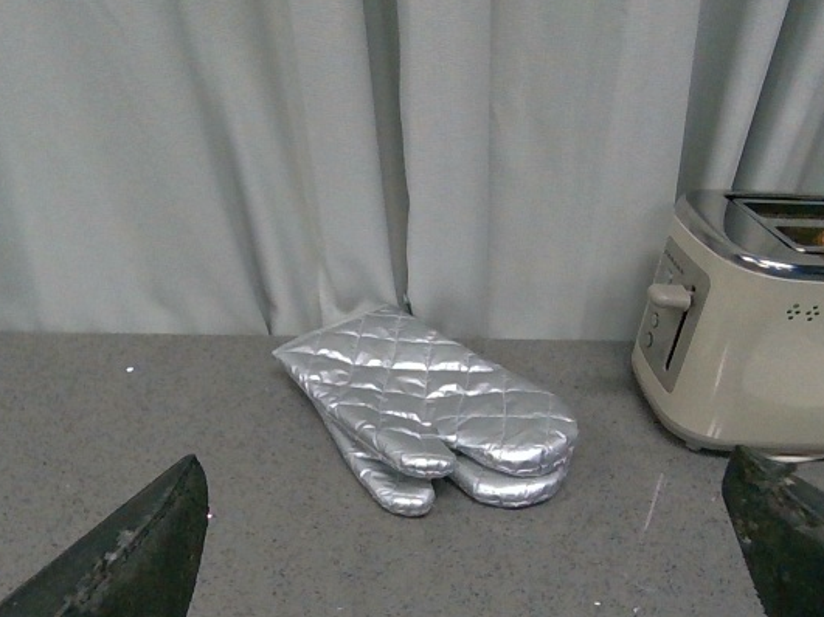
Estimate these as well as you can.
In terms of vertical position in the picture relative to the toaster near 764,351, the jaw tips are further down.
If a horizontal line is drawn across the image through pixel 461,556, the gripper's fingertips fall above it.
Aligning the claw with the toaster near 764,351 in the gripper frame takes 10.4 in to the right and 6.3 in down.
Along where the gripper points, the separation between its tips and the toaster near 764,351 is 12.6 in.
